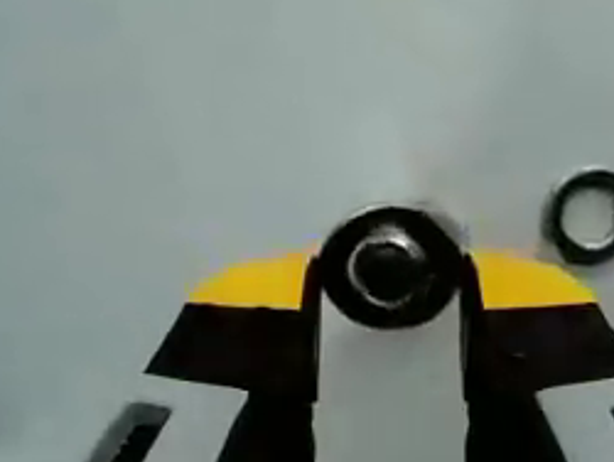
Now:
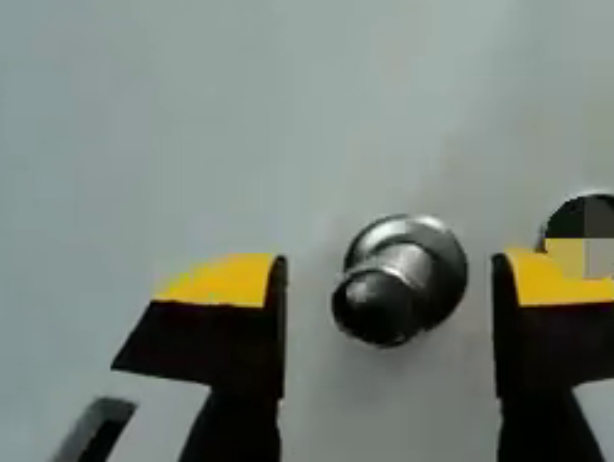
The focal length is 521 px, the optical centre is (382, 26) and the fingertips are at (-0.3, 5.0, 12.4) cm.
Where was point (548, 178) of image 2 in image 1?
[547, 161]
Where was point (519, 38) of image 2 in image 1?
[514, 34]
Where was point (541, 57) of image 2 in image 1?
[535, 51]
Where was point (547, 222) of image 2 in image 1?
[548, 200]
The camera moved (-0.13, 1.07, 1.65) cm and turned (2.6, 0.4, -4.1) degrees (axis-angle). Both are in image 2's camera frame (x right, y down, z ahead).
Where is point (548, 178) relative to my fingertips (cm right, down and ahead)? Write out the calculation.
In image 1: (547, 161)
Lens distortion: too large to triangulate
Estimated depth: about 15.5 cm
Right of the camera: about 5.3 cm
Down from the camera: about 4.8 cm
Offset = (right, down, depth) - fingertips = (5.3, 4.8, 15.5) - (-0.3, 5.0, 12.4) = (5.6, -0.2, 3.1) cm
Between the fingers? no
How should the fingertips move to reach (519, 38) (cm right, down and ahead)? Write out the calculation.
In image 1: (514, 34)
Lens distortion: small
Without the rotation = (514, 34) rotated by (-2.6, -0.4, 4.1) degrees = (509, 67)
Shift in y = 67 - 38 = 29 px
Pixels from centre = 67 - 26 = 41 px
Depth = (focal length * move down - pixels from centre * move ahead) / shift = (521 * 1.07 - 41 * 1.65) / 29 = (557.47 - 67.65) / 29 = 489.82 / 29 = 16.9 cm
Right of the camera = (x - centre x) * depth / focal length = (519 - 382) * 16.9 / 521 = 4.4 cm
Down from the camera = (y - centre y) * depth / focal length = (38 - 26) * 16.9 / 521 = 0.4 cm
Offset = (right, down, depth) - fingertips = (4.4, 0.4, 16.9) - (-0.3, 5.0, 12.4) = (4.7, -4.6, 4.5) cm
Between the fingers? no
